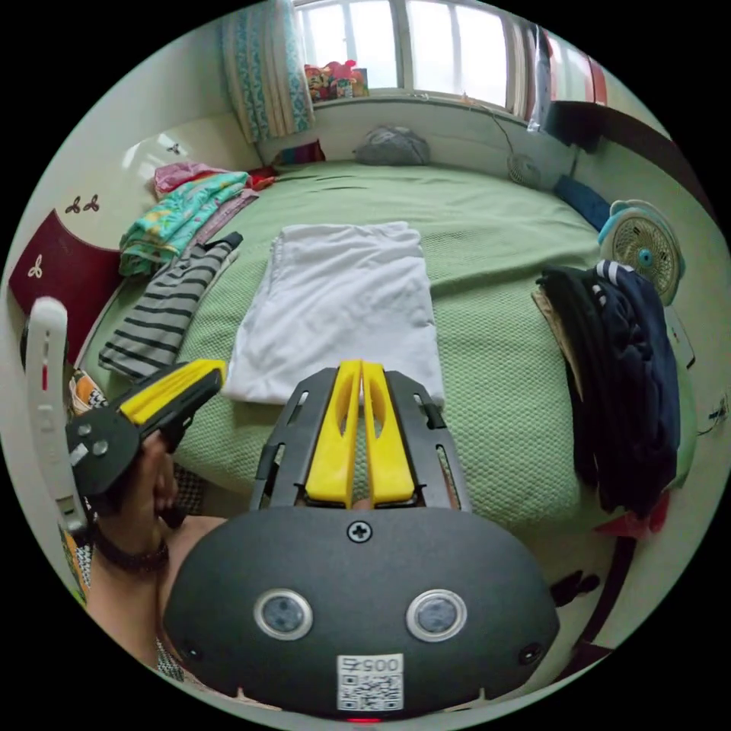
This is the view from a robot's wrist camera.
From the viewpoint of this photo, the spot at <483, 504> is 19.0cm away.
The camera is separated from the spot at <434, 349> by 25.9cm.
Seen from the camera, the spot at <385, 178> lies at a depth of 70.0cm.
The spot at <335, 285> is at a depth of 31.9cm.
